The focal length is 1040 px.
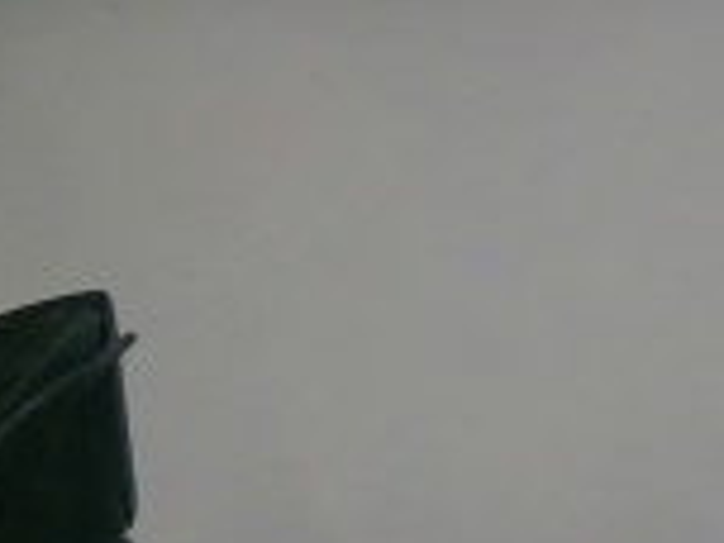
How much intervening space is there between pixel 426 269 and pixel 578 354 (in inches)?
1.78

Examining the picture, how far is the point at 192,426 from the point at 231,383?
0.044 ft

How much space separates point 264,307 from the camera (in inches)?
9.71

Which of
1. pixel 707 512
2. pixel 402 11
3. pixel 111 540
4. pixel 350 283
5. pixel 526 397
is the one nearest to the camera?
pixel 111 540

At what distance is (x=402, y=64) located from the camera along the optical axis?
1.079 feet

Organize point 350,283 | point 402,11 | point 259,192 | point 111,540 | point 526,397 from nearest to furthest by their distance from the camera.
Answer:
point 111,540, point 526,397, point 350,283, point 259,192, point 402,11

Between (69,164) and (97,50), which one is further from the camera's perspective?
(97,50)

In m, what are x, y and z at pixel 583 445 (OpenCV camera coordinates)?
(0.045, 0.036, 0.208)

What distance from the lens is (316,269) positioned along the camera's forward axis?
0.255 meters

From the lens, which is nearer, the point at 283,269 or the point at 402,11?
the point at 283,269

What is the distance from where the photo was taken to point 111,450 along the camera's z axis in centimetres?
8.4

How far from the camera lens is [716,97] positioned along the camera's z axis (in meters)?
0.303

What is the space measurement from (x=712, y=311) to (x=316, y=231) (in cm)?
10.0

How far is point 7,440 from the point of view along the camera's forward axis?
0.235 ft

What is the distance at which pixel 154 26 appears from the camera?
0.353m

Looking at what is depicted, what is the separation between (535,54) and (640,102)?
0.137ft

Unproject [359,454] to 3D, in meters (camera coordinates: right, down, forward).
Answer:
(0.000, 0.037, 0.211)

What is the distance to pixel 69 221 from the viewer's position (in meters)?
0.275

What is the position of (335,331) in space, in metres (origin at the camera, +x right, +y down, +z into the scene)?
(-0.005, 0.013, 0.238)

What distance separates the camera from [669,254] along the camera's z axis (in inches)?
9.85

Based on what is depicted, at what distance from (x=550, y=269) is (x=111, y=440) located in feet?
0.584

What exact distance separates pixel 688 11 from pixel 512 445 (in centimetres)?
20.3
